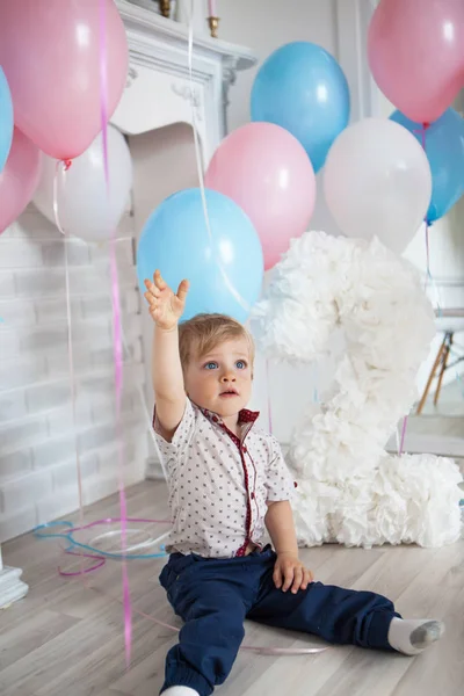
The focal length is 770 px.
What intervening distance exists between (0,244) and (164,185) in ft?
2.17

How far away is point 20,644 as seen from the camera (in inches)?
55.9

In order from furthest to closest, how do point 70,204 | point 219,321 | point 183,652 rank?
1. point 70,204
2. point 219,321
3. point 183,652

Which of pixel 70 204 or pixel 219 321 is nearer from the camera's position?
pixel 219 321

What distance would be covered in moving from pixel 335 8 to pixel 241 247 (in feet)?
4.37

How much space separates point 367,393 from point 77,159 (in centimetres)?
88

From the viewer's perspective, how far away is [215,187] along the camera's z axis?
74.4 inches

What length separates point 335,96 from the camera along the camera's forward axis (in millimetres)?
2064

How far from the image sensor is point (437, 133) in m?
2.08

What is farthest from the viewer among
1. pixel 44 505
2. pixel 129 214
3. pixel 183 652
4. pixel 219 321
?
pixel 129 214

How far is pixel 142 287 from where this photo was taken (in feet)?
6.03

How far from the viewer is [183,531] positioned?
1.44m

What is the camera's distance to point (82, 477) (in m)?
2.30

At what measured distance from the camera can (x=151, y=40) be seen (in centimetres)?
211

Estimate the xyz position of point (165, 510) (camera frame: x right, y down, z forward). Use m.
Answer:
(-0.19, 0.46, 2.18)

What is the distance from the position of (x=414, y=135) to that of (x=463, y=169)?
0.16 meters

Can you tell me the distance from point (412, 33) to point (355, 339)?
2.44 feet

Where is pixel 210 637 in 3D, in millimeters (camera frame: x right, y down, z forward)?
(-34, 453, 1204)

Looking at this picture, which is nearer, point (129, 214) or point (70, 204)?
point (70, 204)

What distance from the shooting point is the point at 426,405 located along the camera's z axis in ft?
9.00

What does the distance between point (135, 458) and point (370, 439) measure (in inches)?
37.6

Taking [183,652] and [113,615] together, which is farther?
[113,615]

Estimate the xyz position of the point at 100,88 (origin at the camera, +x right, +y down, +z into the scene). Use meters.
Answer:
(-0.25, -0.50, 1.48)
